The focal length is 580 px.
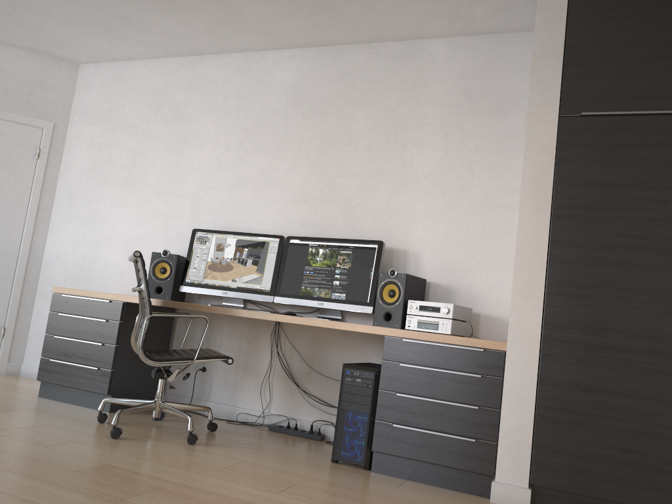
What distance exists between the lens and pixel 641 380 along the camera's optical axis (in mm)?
2598

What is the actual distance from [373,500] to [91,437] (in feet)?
4.95

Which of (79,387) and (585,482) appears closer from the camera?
(585,482)

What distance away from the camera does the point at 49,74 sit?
4.99 m

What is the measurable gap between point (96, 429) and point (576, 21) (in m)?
3.33

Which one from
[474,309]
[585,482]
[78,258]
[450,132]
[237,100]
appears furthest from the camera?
[78,258]

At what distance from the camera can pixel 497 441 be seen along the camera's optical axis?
280cm

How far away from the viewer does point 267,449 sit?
10.6 feet

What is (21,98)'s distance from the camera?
490 cm

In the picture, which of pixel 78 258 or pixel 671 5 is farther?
pixel 78 258

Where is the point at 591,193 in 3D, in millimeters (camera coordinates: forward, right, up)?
(2803, 1231, 280)

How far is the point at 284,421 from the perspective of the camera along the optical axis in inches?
150

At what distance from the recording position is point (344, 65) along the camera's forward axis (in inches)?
162

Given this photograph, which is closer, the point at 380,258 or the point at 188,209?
the point at 380,258

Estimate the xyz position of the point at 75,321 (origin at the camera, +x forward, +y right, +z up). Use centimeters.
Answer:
(387, -173, -46)

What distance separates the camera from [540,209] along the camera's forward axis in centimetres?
288

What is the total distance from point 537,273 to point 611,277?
12.9 inches

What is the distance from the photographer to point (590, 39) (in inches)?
115

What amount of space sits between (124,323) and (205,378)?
0.71 meters

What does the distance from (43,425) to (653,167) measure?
3.36 m

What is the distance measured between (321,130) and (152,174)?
145 centimetres

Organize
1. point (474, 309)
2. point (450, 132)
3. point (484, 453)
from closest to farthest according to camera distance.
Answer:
point (484, 453), point (474, 309), point (450, 132)

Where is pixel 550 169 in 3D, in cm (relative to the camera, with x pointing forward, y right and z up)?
(289, 107, 41)
